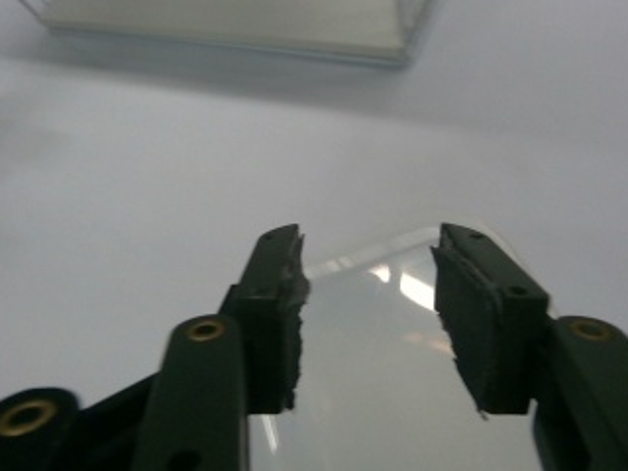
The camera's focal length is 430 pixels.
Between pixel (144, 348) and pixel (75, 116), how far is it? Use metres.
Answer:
0.231 metres
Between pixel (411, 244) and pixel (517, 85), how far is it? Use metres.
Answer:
0.120 metres
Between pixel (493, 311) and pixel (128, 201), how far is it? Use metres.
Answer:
0.290 metres
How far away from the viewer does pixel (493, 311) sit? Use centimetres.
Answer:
7.2 centimetres
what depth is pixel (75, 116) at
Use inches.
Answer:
14.7 inches
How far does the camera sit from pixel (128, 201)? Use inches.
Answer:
12.2 inches
